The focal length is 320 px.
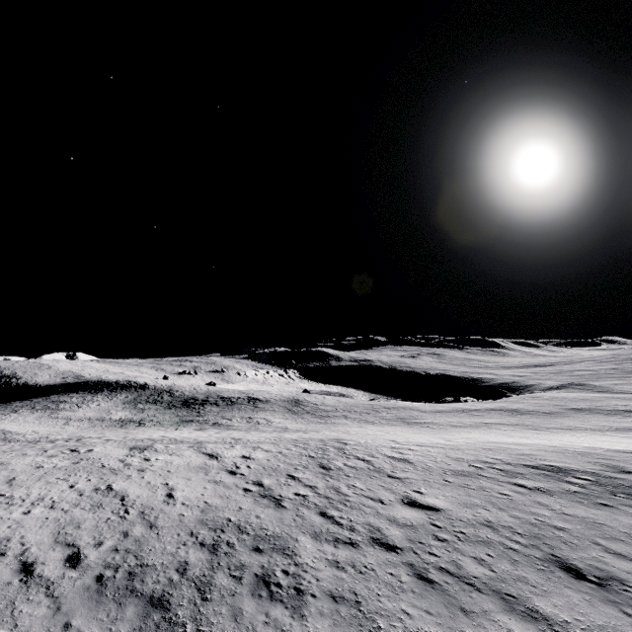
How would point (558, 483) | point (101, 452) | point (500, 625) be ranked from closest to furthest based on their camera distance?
point (500, 625) → point (558, 483) → point (101, 452)

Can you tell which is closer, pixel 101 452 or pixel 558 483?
pixel 558 483

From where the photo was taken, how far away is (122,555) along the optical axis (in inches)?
352

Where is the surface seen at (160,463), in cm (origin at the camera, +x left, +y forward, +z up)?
(808, 1642, -767)

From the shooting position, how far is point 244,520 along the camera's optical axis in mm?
10758

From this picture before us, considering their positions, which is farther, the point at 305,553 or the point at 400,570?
the point at 305,553

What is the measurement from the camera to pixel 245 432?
36562 mm

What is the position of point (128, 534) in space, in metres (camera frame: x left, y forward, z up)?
(5.85, 9.88, -6.84)

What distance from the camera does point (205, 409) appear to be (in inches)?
2277

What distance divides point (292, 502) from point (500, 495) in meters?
8.52

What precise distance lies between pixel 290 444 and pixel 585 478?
16.2 m

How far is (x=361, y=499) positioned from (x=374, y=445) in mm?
10166

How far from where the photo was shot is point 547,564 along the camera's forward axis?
28.7 ft

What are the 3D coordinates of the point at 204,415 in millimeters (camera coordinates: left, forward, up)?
(18655, 53062, -16665)

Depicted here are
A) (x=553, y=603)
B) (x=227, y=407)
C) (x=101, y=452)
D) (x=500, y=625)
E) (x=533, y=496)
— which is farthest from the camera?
(x=227, y=407)

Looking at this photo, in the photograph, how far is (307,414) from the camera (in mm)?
53438

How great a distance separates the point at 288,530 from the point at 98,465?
11848 mm

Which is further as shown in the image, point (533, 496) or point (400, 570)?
point (533, 496)

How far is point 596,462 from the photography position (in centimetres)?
1758

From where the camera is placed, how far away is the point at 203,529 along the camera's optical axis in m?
10.2

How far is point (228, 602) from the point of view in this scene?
7.39 meters

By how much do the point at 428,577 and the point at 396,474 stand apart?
23.7 feet

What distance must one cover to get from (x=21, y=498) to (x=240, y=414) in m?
42.1
